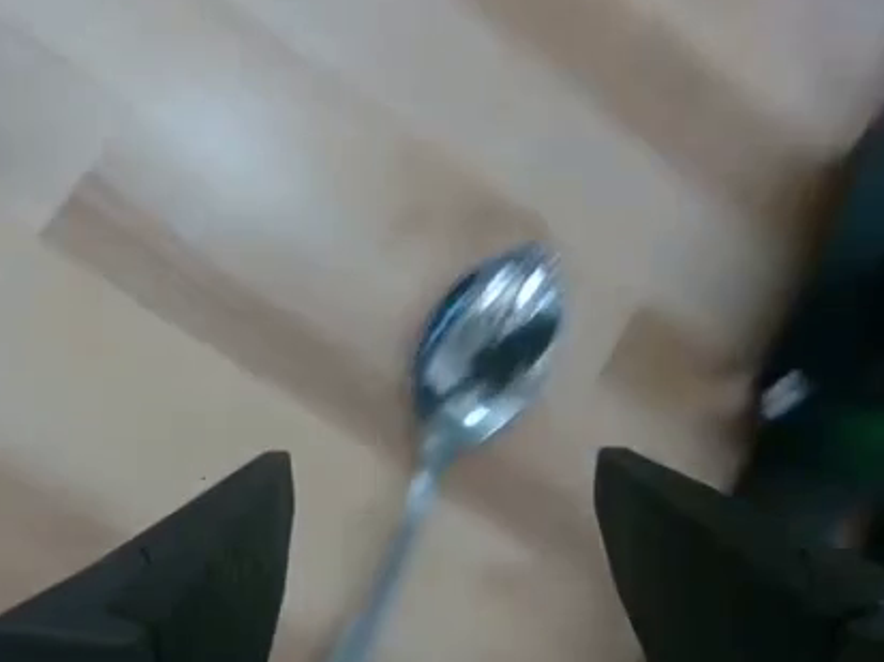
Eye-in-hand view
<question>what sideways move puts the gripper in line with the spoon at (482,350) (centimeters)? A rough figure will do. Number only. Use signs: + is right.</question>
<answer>2</answer>
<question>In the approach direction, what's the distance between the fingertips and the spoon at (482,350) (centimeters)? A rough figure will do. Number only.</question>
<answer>9</answer>
